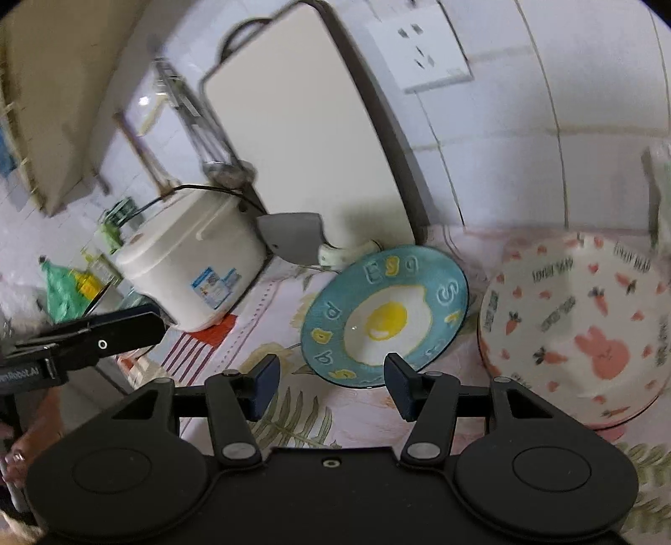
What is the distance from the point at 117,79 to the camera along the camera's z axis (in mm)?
494

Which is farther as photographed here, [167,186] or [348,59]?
[167,186]

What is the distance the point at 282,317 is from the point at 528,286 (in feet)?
1.108

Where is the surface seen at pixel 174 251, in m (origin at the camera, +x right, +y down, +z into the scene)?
(-0.249, -0.062, 0.452)

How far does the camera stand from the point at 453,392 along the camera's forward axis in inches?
3.25

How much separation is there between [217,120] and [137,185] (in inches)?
23.58

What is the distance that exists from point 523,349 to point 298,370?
0.255 metres

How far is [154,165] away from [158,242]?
0.410m

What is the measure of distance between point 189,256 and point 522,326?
475 millimetres

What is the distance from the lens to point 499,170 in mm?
322

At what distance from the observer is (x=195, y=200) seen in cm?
47.6

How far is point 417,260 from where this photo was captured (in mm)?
379

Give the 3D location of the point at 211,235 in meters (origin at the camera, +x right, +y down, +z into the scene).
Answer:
(-0.203, -0.093, 0.502)

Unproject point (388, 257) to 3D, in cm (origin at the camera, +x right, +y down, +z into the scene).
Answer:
(7.7, -4.3, 40.5)

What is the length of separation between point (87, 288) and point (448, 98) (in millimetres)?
1780

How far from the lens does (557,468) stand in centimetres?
4.2

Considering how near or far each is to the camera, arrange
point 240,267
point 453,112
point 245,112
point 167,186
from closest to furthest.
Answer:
point 453,112 < point 245,112 < point 240,267 < point 167,186

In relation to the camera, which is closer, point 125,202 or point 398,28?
point 398,28

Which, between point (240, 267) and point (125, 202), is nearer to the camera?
point (240, 267)

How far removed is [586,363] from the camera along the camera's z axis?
0.637ft

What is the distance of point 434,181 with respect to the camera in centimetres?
38.8

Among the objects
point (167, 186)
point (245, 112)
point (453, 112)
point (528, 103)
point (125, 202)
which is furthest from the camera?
point (125, 202)

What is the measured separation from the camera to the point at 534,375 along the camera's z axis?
0.690 feet
